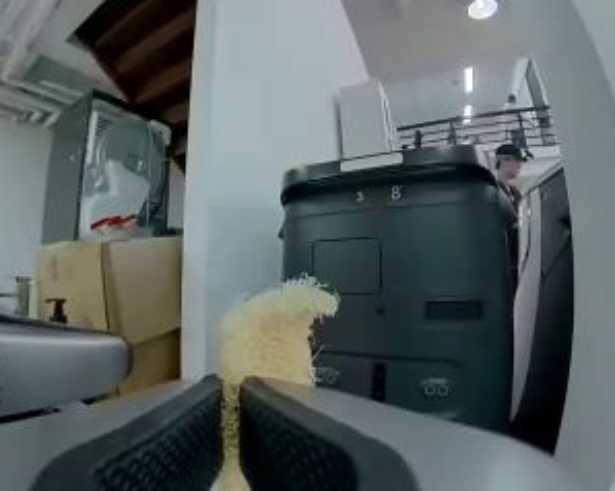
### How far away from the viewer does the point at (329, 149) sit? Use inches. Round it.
Its depth is about 73 in.

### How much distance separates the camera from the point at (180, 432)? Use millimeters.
The camera is 76 mm from the point at (180, 432).

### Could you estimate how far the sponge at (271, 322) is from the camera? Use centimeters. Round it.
Approximately 12 cm.

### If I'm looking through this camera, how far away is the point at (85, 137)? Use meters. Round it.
1.36 m.

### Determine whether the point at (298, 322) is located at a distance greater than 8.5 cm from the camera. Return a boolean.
True

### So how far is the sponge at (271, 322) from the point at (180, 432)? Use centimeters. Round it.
5 cm or so.

